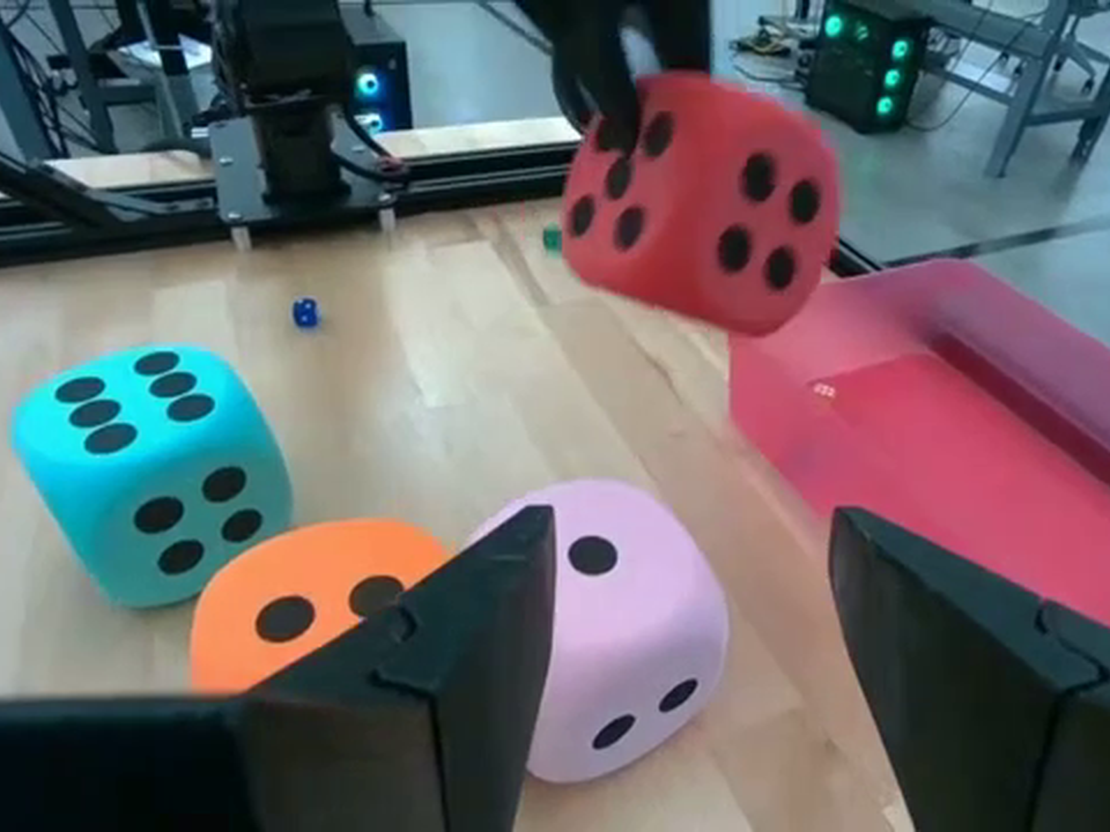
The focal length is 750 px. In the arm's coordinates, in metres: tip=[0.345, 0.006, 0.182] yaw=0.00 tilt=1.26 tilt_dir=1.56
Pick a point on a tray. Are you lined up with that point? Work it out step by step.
Tray: at (1030, 463)
Spot straight below the gripper: below the picture
Offset right in the picture ≈ 0.228 m
Offset up in the picture ≈ 0.248 m
Picture right, in the arm's axes = (cos(yaw), sin(yaw)) = (cos(0.00), sin(0.00)) = (1.000, 0.000)
Picture up, in the arm's axes = (-sin(yaw), cos(yaw)) = (0.000, 1.000)
Move = offset right × picture right + offset up × picture up = 0.228 × (1.000, 0.000) + 0.248 × (0.000, 1.000) = (0.228, 0.248) m
New position = tip + move = (0.345, 0.006) + (0.228, 0.248) = (0.573, 0.254) m
Length of the move = √(0.228² + 0.248²) = 0.337 m
Lined up (within 0.02 m)? 0.337 ≥ 0.02, so no
